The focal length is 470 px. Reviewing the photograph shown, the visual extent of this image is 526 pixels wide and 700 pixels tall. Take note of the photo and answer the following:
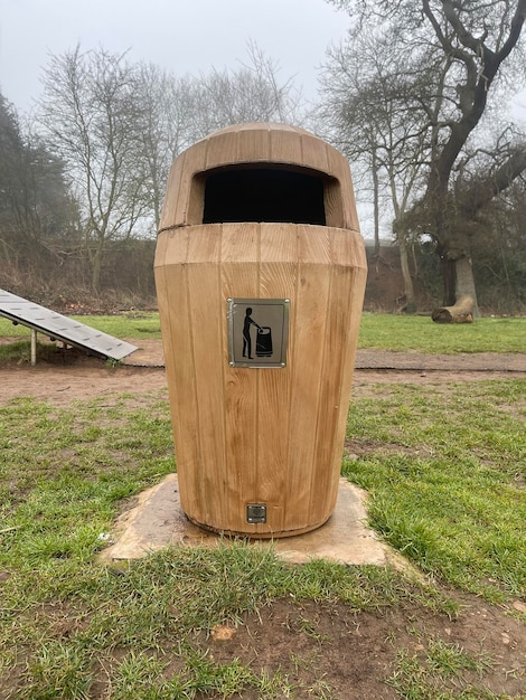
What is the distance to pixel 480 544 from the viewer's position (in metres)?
1.94

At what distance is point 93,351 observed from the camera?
6453mm

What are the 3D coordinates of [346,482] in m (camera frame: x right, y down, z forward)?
(0.47, 0.75, 2.65)

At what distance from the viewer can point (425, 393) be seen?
5.00 metres

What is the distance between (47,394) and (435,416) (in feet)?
12.9

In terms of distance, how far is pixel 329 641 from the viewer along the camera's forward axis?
1.42 metres

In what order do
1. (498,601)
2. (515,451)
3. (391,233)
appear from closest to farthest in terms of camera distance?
(498,601), (515,451), (391,233)

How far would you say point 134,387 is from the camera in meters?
5.36

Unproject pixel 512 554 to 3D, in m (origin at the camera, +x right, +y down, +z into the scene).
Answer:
(1.01, 0.83, 1.88)

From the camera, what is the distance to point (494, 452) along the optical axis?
10.5 feet

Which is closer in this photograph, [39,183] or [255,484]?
[255,484]

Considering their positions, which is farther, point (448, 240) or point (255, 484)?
point (448, 240)

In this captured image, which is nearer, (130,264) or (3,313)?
(3,313)

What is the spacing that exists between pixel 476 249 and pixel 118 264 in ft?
47.6

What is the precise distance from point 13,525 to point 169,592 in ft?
3.22

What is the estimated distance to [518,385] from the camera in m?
5.28

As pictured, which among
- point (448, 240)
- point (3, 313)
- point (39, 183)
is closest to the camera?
point (3, 313)

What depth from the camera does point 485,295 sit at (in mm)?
19766

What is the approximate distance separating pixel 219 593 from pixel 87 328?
682cm

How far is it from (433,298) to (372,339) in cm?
1308

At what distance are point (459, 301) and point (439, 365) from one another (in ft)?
32.8

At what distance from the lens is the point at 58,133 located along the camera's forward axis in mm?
18031

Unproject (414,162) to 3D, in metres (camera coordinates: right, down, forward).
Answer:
(4.92, -6.08, 15.11)
